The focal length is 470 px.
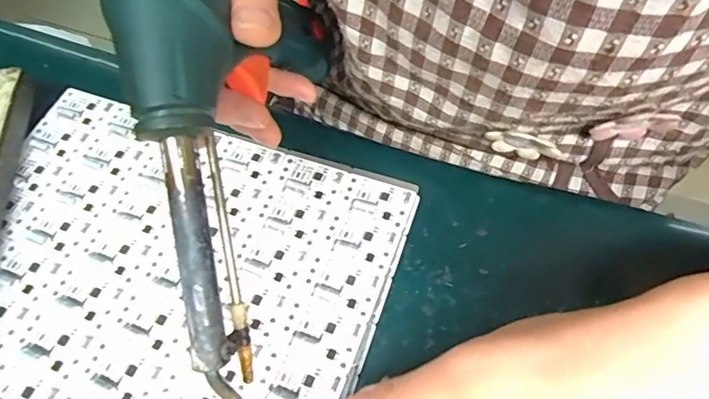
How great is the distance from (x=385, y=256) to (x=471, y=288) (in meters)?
0.047

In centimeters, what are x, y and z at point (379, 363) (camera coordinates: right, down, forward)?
(1.2, 7.9, 22.9)

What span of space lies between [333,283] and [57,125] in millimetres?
207

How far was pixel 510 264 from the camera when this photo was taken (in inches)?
9.81

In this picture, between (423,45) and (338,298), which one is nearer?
(423,45)

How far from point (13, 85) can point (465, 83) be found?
0.271m

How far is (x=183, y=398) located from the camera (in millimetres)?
217

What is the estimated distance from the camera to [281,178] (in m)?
0.273

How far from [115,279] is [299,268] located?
0.316 ft

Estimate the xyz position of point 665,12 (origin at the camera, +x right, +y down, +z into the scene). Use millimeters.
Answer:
(97, -58, 147)

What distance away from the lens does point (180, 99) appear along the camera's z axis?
0.520 feet

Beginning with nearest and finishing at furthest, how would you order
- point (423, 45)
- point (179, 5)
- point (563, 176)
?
point (179, 5), point (423, 45), point (563, 176)

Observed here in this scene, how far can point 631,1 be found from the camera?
0.149 metres

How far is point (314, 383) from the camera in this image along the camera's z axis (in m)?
0.216

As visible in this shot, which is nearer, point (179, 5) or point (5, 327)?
point (179, 5)

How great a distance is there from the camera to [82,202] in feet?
0.891

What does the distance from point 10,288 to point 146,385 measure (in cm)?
9.5

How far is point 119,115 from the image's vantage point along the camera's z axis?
0.303m

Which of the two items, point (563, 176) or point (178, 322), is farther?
point (563, 176)

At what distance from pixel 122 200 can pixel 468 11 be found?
0.694ft

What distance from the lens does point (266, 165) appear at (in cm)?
27.6

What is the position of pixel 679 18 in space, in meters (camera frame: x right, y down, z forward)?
(0.102, -0.057, 0.148)

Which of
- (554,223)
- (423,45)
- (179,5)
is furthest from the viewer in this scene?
(554,223)
